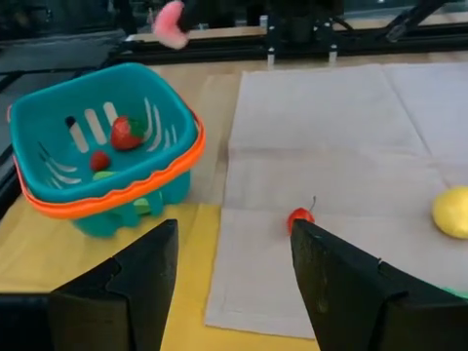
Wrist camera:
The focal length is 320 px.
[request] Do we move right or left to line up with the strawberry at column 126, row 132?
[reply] Left, as far as I can tell.
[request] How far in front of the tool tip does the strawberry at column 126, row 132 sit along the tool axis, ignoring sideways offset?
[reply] Still 30.0 centimetres.
